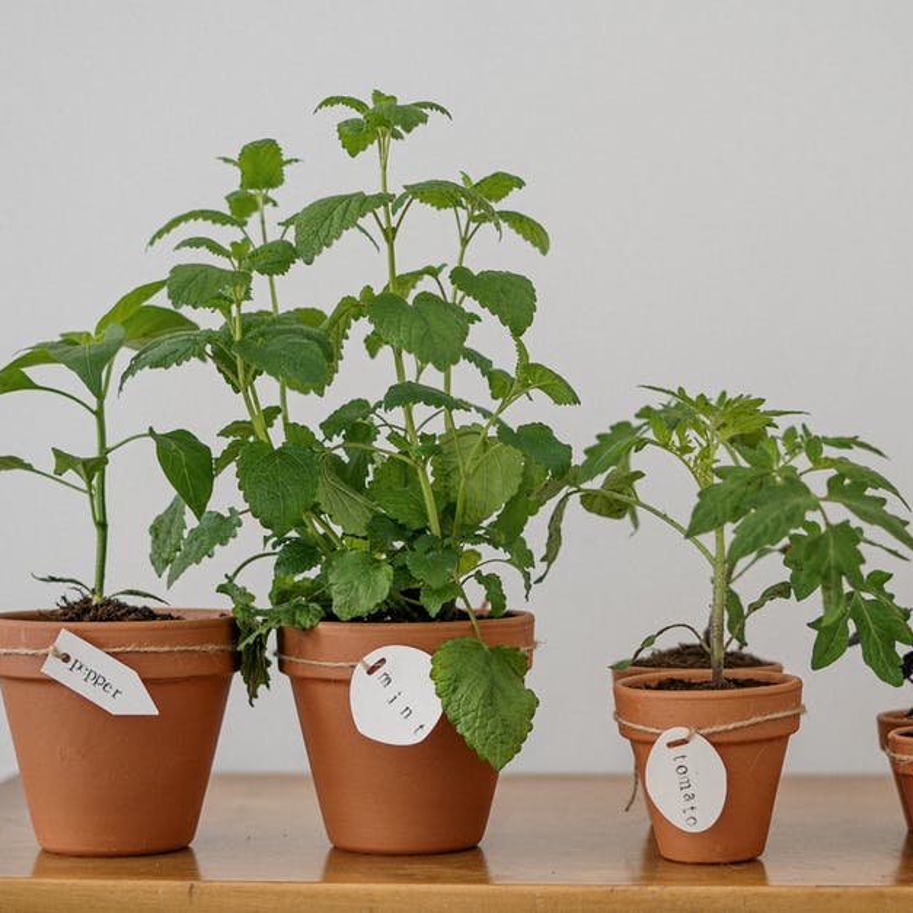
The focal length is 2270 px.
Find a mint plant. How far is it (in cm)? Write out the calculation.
Location: (385, 450)
Endpoints: (318, 109), (485, 759)
Apparent span = √((485 - 318)² + (759 - 109)²) = 671 px
Physical span ≈ 31.9 cm
Depth = focal length × physical span / apparent span = 2270 × 31.9 / 671 = 107.9 cm
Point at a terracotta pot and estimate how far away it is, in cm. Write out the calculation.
Location: (376, 771)
Endpoints: (347, 622), (427, 852)
Apparent span = √((427 - 347)² + (852 - 622)²) = 244 px
Physical span ≈ 11.6 cm
Depth = focal length × physical span / apparent span = 2270 × 11.6 / 244 = 107.9 cm
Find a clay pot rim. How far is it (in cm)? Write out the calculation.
Location: (698, 674)
Endpoints: (612, 685), (800, 683)
Apparent span = √((800 - 612)² + (685 - 683)²) = 188 px
Physical span ≈ 8.8 cm
Depth = focal length × physical span / apparent span = 2270 × 8.8 / 188 = 106.3 cm
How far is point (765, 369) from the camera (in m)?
1.409
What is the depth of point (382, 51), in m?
1.413
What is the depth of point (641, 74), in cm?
140.4
